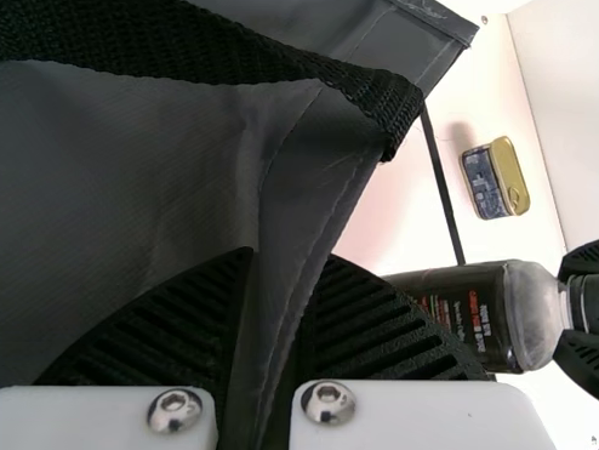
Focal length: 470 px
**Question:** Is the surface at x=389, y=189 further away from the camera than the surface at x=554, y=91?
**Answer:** No.

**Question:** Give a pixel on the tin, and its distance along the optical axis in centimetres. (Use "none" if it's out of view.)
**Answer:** x=496, y=178, 54.3 centimetres

